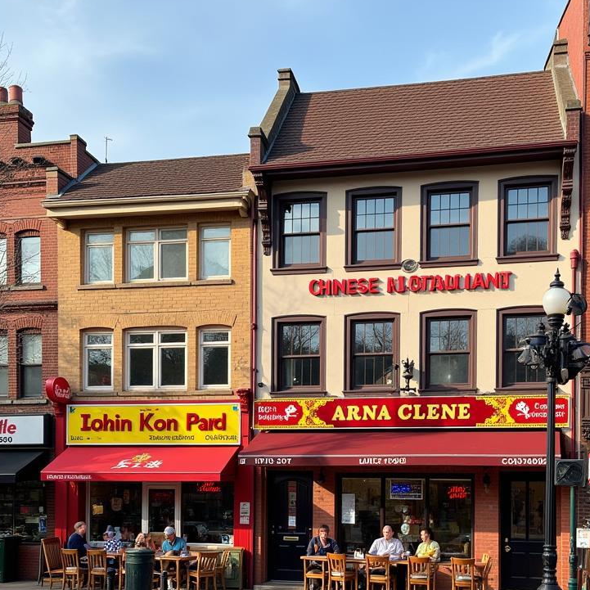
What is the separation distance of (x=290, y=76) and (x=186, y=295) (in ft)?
21.4

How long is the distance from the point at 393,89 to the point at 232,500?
36.4ft

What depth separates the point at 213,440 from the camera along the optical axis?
19.4 metres

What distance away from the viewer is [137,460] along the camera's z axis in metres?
19.2

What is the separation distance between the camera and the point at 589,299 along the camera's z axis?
1727 cm

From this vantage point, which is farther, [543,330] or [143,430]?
[143,430]

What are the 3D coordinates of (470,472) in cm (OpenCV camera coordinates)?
(374, 380, 1772)

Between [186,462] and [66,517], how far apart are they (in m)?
3.70

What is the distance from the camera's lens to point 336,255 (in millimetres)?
19127

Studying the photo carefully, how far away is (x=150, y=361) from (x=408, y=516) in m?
7.17

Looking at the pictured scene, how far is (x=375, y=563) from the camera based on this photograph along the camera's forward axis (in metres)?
16.6

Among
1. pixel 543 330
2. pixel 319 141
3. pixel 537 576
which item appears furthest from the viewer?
pixel 319 141

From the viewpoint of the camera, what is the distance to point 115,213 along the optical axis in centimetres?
2044

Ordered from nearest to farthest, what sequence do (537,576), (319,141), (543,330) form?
(543,330) → (537,576) → (319,141)

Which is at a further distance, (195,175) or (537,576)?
(195,175)

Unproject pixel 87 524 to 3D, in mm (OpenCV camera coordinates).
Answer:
(-5024, 5563, 20336)

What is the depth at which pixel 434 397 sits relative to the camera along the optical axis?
1804 centimetres

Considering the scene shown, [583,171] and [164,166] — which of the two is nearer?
[583,171]

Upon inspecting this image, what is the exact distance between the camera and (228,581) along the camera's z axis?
61.0 ft

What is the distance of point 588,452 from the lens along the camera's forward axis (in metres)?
16.7

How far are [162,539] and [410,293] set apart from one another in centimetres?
817

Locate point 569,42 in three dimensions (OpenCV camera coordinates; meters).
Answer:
(6.62, -6.08, 20.35)

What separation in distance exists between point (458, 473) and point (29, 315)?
11.4m
